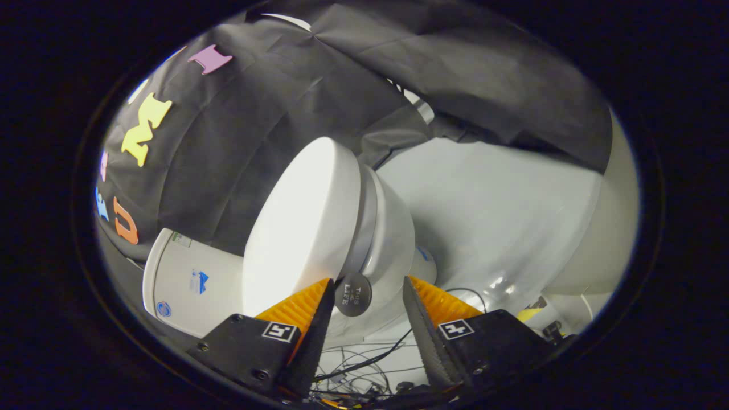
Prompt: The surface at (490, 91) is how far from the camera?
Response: about 27.3 centimeters

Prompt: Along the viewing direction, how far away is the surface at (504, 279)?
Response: about 27.0 centimeters

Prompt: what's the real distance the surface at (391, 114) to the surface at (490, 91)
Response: about 72.3 centimeters

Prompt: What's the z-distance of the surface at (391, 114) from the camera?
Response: about 91.5 centimeters

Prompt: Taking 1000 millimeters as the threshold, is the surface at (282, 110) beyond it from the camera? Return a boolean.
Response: false

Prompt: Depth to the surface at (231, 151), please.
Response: about 67.7 centimeters

